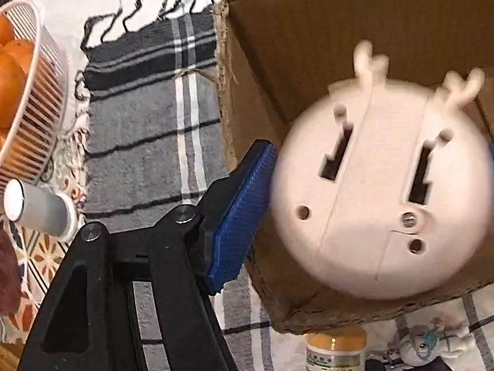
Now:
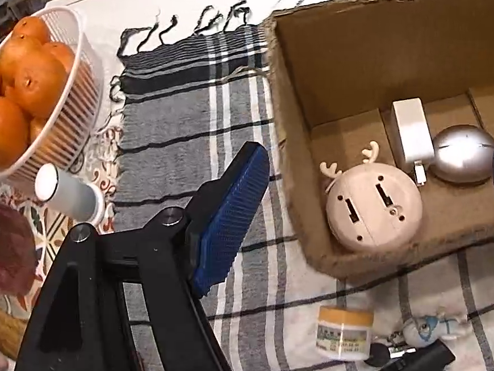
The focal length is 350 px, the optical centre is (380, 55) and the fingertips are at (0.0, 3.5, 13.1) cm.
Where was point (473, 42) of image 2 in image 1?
[473, 21]
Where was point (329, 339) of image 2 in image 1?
[319, 365]
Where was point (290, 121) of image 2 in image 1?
[247, 117]
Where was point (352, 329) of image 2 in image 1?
[344, 354]
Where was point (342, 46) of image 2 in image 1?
[314, 31]
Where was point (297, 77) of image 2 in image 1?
[264, 65]
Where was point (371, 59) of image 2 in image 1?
[352, 44]
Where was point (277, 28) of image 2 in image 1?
[231, 14]
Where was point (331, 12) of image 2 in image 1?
out of view
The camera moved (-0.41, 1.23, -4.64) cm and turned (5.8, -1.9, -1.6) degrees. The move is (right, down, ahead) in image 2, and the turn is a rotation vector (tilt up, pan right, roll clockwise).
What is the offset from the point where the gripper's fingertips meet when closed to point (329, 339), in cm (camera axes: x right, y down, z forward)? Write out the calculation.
Same point in image 1: (319, 365)
Lens distortion: too large to triangulate
Estimated depth ≈ 17.8 cm
Right of the camera ≈ -3.5 cm
Down from the camera ≈ 19.3 cm
Offset = (right, down, depth) − fingertips = (-3.5, 19.3, 17.8) − (0.0, 3.5, 13.1) = (-3.5, 15.8, 4.7) cm
Between the fingers? no
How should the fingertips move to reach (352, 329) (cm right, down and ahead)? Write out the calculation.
Same point in image 1: (344, 354)
Lens distortion: too large to triangulate
Estimated depth ≈ 18.3 cm
Right of the camera ≈ -1.9 cm
Down from the camera ≈ 18.6 cm
Offset = (right, down, depth) − fingertips = (-1.9, 18.6, 18.3) − (0.0, 3.5, 13.1) = (-1.9, 15.1, 5.2) cm
Between the fingers? no
